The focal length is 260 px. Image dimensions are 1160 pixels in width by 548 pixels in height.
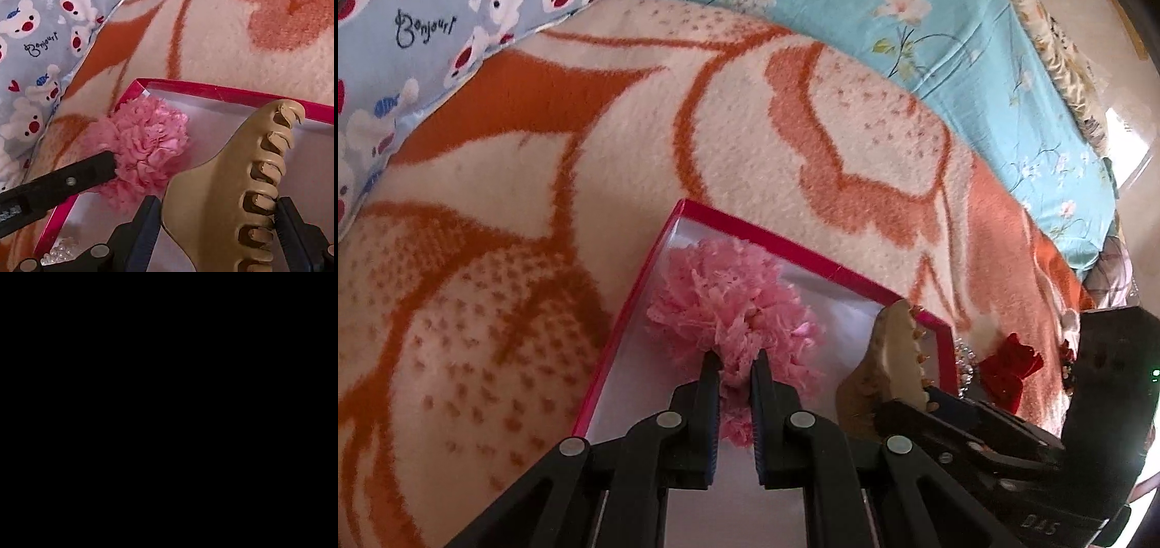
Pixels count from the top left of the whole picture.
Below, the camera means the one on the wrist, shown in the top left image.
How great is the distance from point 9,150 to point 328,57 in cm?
42.1

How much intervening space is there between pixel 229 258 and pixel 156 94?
0.166 metres

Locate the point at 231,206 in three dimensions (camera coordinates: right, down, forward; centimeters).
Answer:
(2.8, 3.1, 10.7)

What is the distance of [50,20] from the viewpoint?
347 mm

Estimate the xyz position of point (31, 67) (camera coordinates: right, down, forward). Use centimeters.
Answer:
(-21.1, -10.1, 34.4)

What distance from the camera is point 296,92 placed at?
0.154 metres

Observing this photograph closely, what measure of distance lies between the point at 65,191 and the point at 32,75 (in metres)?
0.280

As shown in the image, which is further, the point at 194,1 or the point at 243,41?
the point at 194,1

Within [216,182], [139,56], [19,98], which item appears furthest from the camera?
[19,98]

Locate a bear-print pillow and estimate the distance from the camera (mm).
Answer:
[28,24], 332 mm

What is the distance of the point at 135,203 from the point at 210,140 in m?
0.067

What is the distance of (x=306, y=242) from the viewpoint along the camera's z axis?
0.073 metres

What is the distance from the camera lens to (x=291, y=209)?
0.093 m

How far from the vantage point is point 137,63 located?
0.984ft

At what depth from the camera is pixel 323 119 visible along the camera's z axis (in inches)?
4.56

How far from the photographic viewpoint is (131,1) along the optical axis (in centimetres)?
40.1

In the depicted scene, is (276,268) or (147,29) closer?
(276,268)

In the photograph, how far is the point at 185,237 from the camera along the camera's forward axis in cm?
11.6
